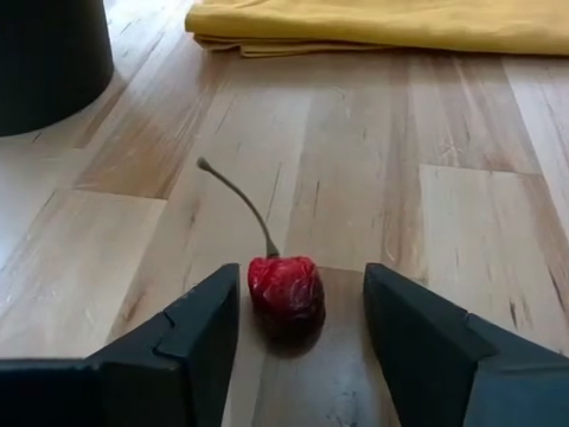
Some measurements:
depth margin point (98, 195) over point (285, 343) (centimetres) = 4
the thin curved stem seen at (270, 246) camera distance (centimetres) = 12
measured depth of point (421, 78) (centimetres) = 18
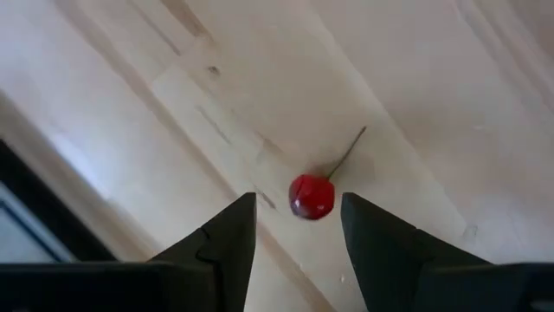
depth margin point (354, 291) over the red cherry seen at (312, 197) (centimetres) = 3
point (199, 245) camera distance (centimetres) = 6
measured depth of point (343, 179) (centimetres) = 15
